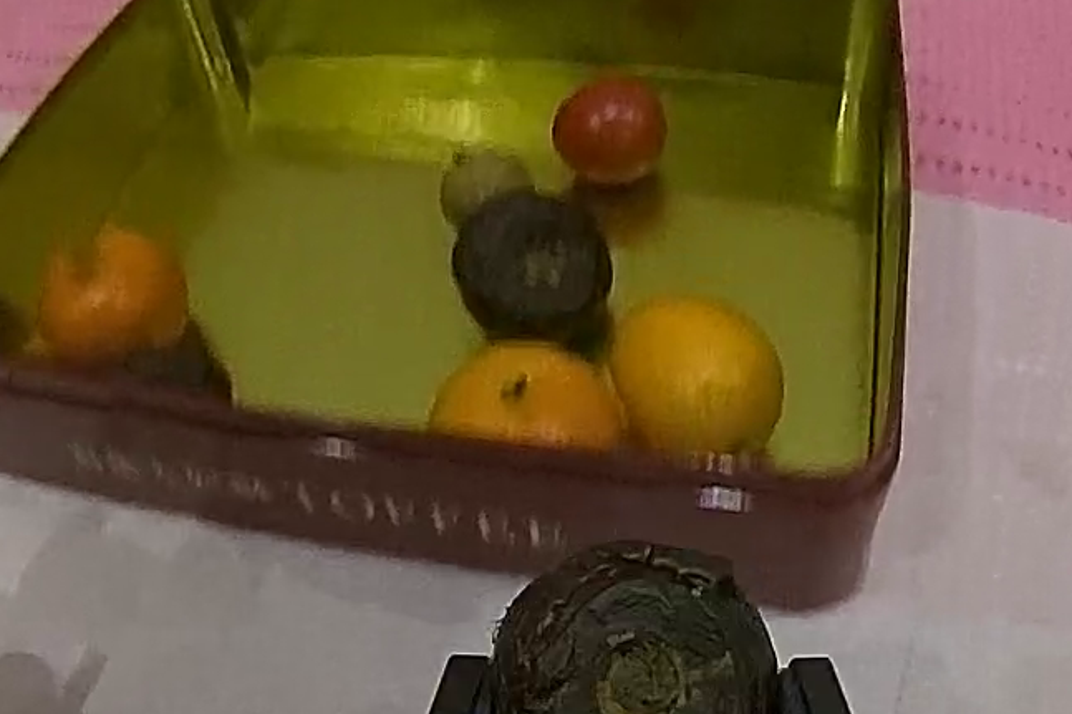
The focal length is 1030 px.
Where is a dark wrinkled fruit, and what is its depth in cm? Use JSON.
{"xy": [638, 681], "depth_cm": 10.9}
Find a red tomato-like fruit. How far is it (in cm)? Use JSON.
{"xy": [610, 128], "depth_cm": 26.5}
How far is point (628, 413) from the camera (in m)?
0.213
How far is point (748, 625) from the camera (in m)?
0.113
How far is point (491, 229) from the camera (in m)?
0.236
